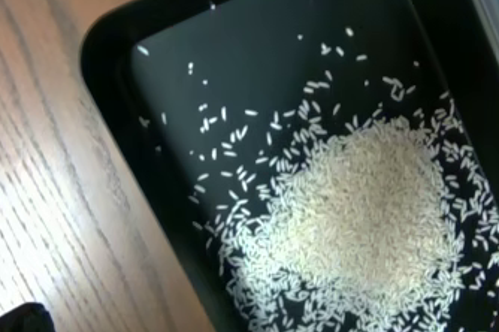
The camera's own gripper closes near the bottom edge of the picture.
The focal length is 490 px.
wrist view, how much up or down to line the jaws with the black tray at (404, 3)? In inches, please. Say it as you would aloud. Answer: up by one inch
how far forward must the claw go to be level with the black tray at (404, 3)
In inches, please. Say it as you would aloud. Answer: eight inches
